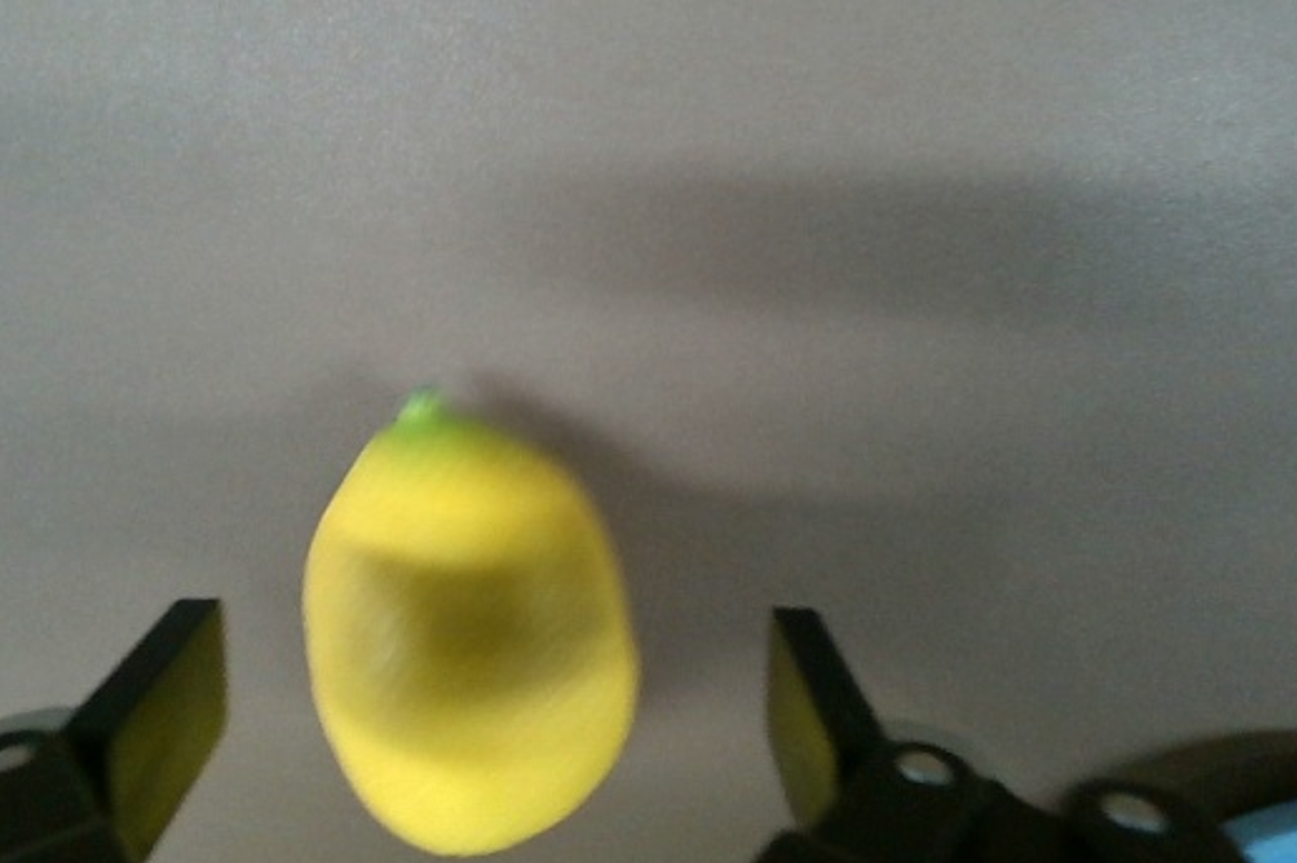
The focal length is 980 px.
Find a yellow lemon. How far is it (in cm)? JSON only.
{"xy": [475, 668], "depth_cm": 17.4}
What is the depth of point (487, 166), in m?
0.223
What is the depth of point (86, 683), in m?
0.251
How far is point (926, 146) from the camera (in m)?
0.216
